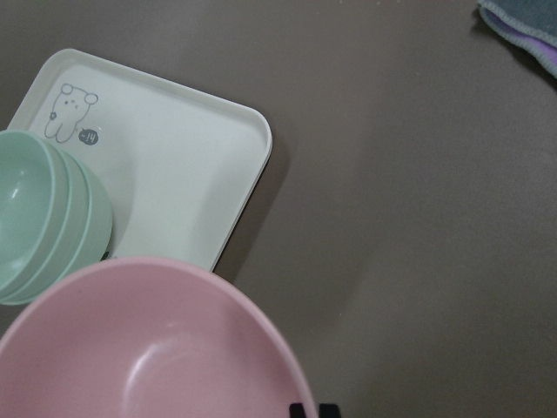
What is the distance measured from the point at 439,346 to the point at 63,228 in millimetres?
275

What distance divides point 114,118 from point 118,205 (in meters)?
0.095

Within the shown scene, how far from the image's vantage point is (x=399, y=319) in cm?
27.7

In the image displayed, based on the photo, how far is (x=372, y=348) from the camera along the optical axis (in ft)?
0.911

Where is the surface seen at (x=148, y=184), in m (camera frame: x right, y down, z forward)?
(-0.123, -0.022, 0.376)

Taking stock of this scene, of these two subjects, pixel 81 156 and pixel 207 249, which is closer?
pixel 207 249

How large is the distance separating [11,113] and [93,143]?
144 millimetres

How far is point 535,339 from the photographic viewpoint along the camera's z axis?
248 millimetres

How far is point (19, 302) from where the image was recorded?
309mm

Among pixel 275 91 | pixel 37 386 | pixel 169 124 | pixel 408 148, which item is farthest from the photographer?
pixel 169 124

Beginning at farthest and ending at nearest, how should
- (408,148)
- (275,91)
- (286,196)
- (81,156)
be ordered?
1. (81,156)
2. (275,91)
3. (286,196)
4. (408,148)

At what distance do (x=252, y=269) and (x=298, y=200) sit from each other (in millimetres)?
66

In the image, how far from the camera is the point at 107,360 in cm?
20.2

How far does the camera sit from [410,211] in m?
0.293

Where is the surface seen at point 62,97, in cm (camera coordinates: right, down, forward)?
(-24.1, -12.1, 44.5)

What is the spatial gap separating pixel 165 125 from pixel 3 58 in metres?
0.287

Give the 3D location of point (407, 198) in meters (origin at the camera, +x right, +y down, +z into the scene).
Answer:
(0.094, -0.006, 0.295)

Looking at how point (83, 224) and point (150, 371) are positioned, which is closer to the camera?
point (150, 371)

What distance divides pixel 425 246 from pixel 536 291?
0.072 metres

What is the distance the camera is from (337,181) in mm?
317

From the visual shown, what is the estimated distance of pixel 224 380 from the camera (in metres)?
0.193

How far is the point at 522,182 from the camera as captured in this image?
0.273 metres

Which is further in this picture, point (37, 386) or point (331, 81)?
point (331, 81)
